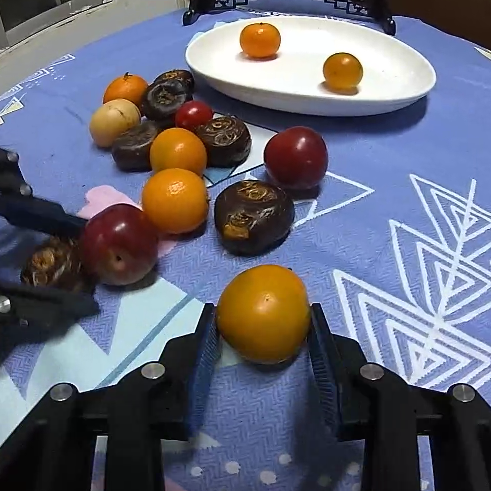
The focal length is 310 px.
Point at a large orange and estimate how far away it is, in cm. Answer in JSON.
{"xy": [263, 310], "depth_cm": 10.1}
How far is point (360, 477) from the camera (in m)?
0.090
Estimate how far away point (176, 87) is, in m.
0.233
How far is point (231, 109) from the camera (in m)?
0.255
